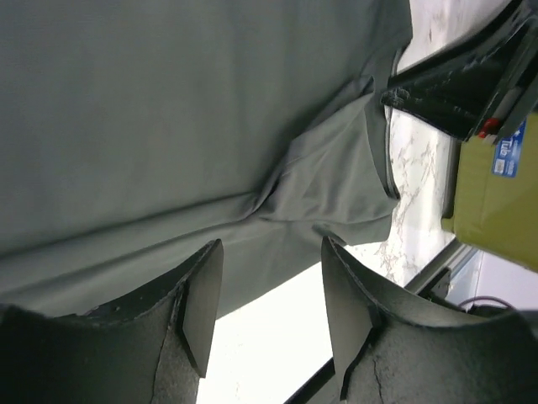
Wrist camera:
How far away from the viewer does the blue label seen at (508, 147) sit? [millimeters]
416

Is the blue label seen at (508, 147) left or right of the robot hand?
right

